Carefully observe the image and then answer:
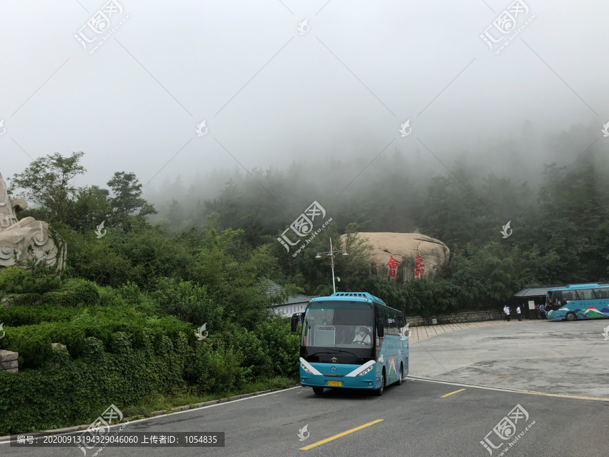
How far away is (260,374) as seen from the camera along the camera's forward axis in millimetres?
15836

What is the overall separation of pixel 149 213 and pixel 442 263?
2699 centimetres

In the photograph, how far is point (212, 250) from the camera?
19250mm

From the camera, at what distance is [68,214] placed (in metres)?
26.8

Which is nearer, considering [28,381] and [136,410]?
[28,381]

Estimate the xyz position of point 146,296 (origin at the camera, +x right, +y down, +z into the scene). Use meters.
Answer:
(-5.35, 2.31, 16.27)

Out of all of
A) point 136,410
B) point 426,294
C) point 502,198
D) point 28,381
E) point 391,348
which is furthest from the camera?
point 502,198

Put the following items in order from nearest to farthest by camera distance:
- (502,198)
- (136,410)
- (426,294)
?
(136,410), (426,294), (502,198)

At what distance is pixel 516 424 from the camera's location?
811cm

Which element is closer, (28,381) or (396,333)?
(28,381)

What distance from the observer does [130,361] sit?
10.9m

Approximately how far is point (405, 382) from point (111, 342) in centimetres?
998

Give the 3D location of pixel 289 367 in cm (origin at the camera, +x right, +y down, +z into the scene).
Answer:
(-51, 485, 1670)

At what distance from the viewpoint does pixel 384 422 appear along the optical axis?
864 cm

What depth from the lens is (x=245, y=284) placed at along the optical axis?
64.5 feet

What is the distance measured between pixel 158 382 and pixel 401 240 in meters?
35.2

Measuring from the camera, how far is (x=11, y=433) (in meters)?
8.19

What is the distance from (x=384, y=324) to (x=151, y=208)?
97.6 feet

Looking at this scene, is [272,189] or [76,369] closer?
[76,369]

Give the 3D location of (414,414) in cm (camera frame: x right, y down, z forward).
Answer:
(218, 367, 952)

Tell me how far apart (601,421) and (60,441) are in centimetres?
911

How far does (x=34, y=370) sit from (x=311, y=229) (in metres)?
43.7

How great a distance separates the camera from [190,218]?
242 ft
